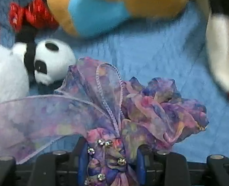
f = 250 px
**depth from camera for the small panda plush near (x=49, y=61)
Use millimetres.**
282 millimetres

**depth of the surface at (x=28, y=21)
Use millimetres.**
361 millimetres

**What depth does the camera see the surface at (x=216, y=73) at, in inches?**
10 inches

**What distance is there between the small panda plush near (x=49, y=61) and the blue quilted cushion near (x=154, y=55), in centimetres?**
14 centimetres

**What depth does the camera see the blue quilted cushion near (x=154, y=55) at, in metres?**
0.32 metres

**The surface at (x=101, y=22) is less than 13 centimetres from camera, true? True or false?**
false

